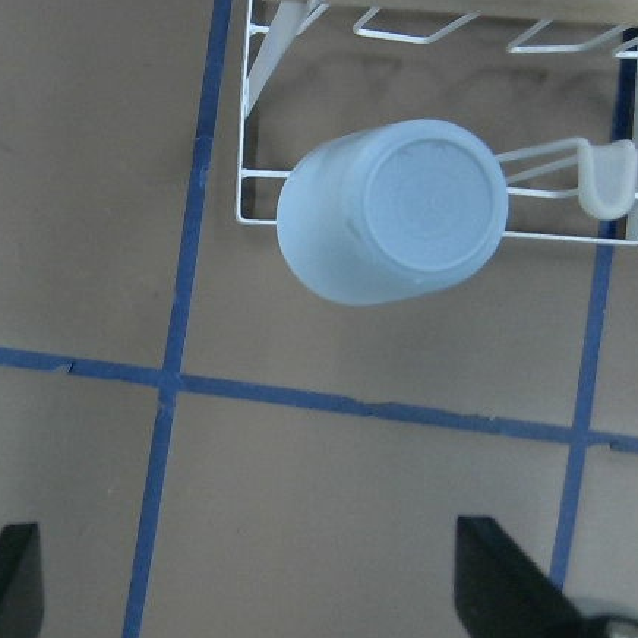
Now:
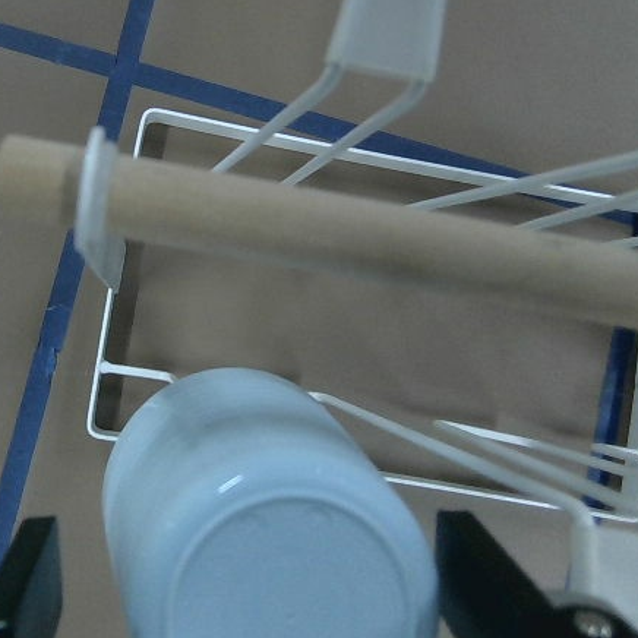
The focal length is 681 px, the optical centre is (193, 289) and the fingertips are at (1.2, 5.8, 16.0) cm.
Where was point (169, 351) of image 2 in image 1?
[286, 159]
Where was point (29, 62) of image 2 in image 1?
out of view
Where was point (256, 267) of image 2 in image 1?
[344, 88]
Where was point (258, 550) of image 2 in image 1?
[410, 168]
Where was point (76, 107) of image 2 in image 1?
out of view
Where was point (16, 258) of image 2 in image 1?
[168, 103]
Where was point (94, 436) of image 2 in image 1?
[242, 222]
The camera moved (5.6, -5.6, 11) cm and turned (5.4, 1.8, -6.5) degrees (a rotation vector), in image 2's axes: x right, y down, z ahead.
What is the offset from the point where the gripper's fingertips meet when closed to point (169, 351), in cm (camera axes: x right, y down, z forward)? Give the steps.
In image 1: (286, 159)
Lens distortion: small
Corrected for the turn = (286, 159) rotated by (-5.4, -1.8, 6.5) degrees = (274, 235)
Shift in y = 235 - 351 = -116 px
Pixels from centre = 235 - 289 = -54 px
Depth = (focal length * move down - pixels from centre * move ahead) / shift = (681 * (-5.6) - (-54) * 11) / (-116) = (-3813.6 - (-594)) / (-116) = -3219.6 / (-116) = 27.8 cm
Right of the camera = (x - centre x) * depth / focal length = (169 - 193) * 27.8 / 681 = -1.0 cm
Down from the camera = (y - centre y) * depth / focal length = (351 - 289) * 27.8 / 681 = 2.5 cm
From the fingertips = (right, down, depth) - fingertips = (-1.0, 2.5, 27.8) - (1.2, 5.8, 16.0) = (-2.2, -3.3, 11.8) cm
Between the fingers? no
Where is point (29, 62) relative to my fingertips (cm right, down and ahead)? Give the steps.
In image 1: out of view, so can't triangulate
Depth by eye ≈ 28.1 cm
Right of the camera = (x - centre x) * depth / focal length = (29 - 193) * 28.1 / 681 = -6.8 cm
Down from the camera = (y - centre y) * depth / focal length = (62 - 289) * 28.1 / 681 = -9.4 cm
From the fingertips = (right, down, depth) - fingertips = (-6.8, -9.4, 28.1) - (1.2, 5.8, 16.0) = (-8.0, -15.2, 12.1) cm
Between the fingers? no
